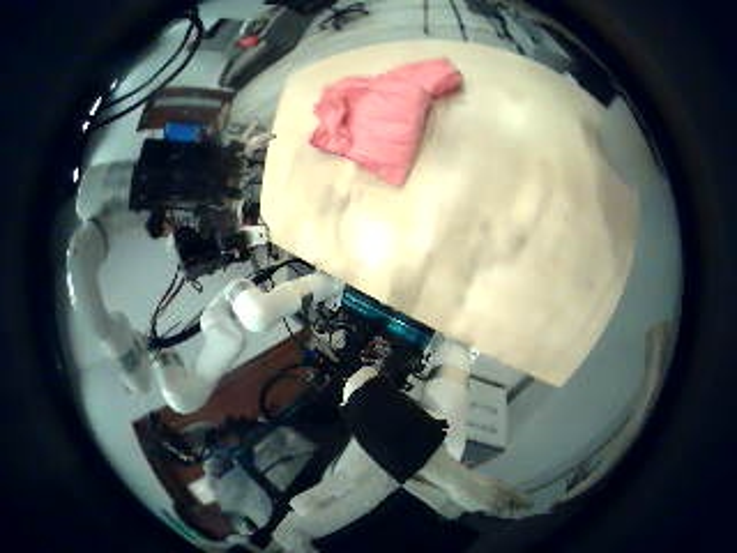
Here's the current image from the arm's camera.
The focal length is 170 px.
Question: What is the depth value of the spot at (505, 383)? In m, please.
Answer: 0.900

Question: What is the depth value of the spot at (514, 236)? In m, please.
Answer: 0.265

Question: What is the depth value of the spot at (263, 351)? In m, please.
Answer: 1.447

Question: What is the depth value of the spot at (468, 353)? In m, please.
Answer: 0.357

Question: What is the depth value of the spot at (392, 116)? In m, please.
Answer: 0.265

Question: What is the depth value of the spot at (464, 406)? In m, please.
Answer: 0.224

